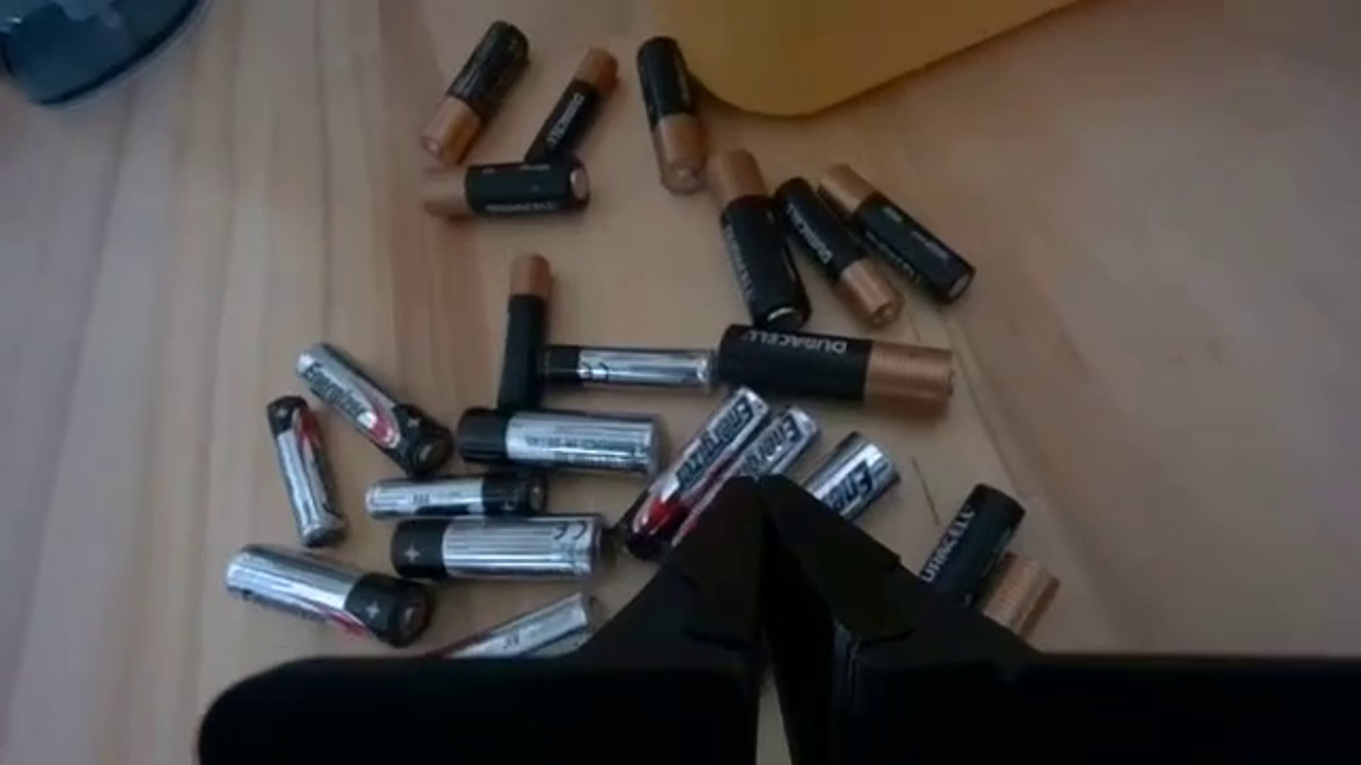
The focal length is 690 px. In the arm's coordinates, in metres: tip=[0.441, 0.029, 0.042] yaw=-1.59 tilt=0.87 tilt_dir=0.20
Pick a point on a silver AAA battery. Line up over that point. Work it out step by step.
Silver AAA battery: pixel (630, 368)
Going straight down, the gripper lands at: (782, 565)
Offset right in the image ≈ -0.031 m
Offset up in the image ≈ 0.045 m
Image right, in the arm's axes = (cos(yaw), sin(yaw)) = (cos(-1.59), sin(-1.59)) = (-0.019, -1.000)
Image up, in the arm's axes = (-sin(yaw), cos(yaw)) = (1.000, -0.019)
Move = offset right * image right + offset up * image up = -0.031 * (-0.019, -1.000) + 0.045 * (1.000, -0.019) = (0.046, 0.030) m
New position = tip + move = (0.441, 0.029) + (0.046, 0.030) = (0.487, 0.059) m
Length of the move = sqrt(0.046^2 + 0.030^2) = 0.055 m
Already lined up (within 0.02 m)? 0.055 >= 0.02, so no
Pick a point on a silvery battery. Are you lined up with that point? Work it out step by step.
Silvery battery: pixel (536, 549)
Going straight down, the gripper lands at: (782, 565)
Offset right in the image ≈ -0.050 m
Offset up in the image ≈ 0.004 m
Image right, in the arm's axes = (cos(yaw), sin(yaw)) = (cos(-1.59), sin(-1.59)) = (-0.019, -1.000)
Image up, in the arm's axes = (-sin(yaw), cos(yaw)) = (1.000, -0.019)
Move = offset right * image right + offset up * image up = -0.050 * (-0.019, -1.000) + 0.004 * (1.000, -0.019) = (0.005, 0.050) m
New position = tip + move = (0.441, 0.029) + (0.005, 0.050) = (0.446, 0.079) m
Length of the move = sqrt(0.005^2 + 0.050^2) = 0.050 m
Lined up (within 0.02 m)? 0.050 >= 0.02, so no
